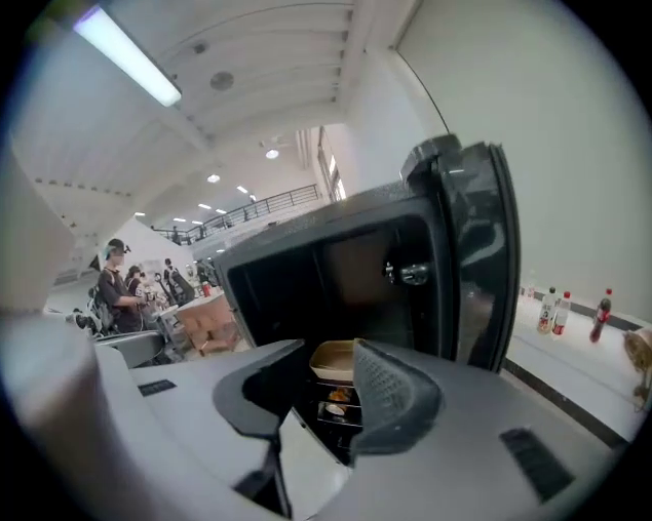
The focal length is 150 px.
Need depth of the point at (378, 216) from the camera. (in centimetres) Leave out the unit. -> 15.4
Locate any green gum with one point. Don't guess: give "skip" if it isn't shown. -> skip
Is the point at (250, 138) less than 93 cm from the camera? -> No
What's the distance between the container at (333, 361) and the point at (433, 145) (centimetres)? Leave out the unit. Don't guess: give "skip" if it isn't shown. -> 49.8
